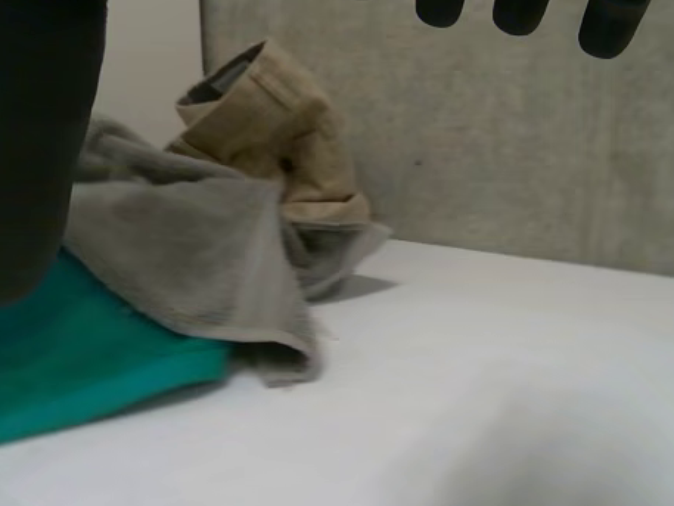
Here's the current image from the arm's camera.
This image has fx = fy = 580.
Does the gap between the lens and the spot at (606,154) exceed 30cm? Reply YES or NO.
YES
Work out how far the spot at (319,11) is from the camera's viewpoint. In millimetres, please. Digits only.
744
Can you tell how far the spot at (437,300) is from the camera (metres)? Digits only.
0.509
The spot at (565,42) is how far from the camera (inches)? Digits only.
23.0
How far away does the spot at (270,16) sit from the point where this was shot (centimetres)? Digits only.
79.1
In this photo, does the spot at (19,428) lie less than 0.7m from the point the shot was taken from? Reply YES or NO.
YES
